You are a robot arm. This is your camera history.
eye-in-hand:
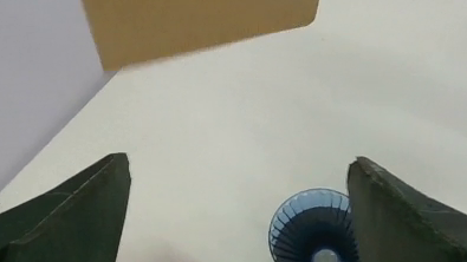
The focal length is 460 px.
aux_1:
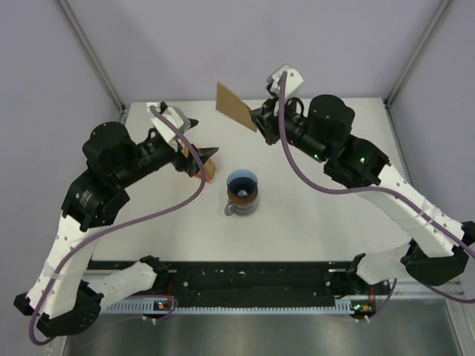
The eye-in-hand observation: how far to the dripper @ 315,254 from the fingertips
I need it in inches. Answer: 14.8
